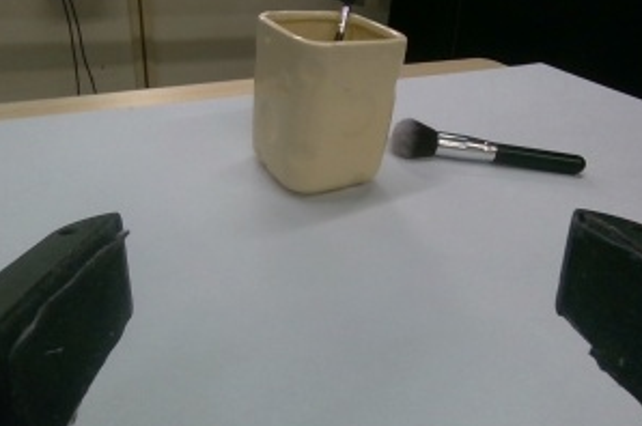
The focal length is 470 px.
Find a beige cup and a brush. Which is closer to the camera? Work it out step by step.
Beige cup: at (324, 97), depth ≈ 28.6 cm
Brush: at (419, 140), depth ≈ 39.0 cm
Depths: 28.6 < 39.0
Closer: beige cup
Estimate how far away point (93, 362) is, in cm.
7.7
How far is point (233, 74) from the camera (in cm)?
168.8
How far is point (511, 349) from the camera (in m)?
0.232
